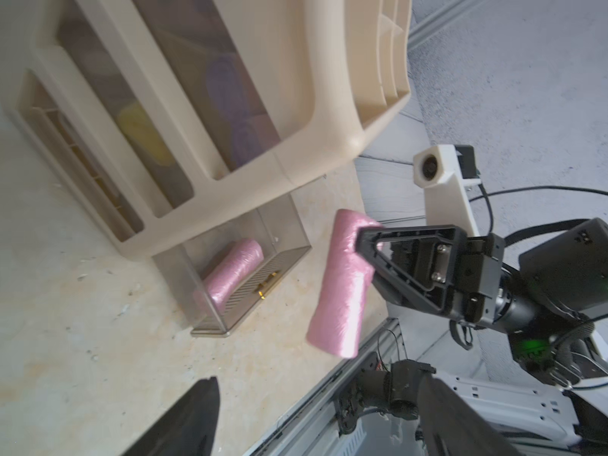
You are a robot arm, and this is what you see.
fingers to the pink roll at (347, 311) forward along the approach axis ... 77 mm
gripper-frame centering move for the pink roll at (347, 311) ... right by 25 mm; down by 34 mm
